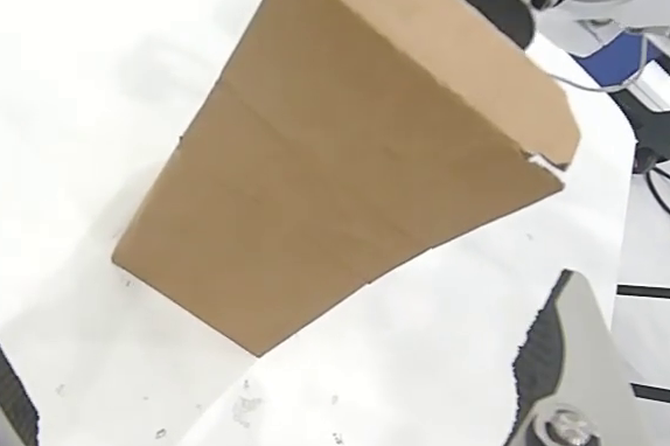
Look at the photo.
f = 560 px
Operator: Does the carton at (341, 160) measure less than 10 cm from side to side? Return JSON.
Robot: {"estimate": true}
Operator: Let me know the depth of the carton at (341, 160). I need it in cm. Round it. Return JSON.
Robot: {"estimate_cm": 15}
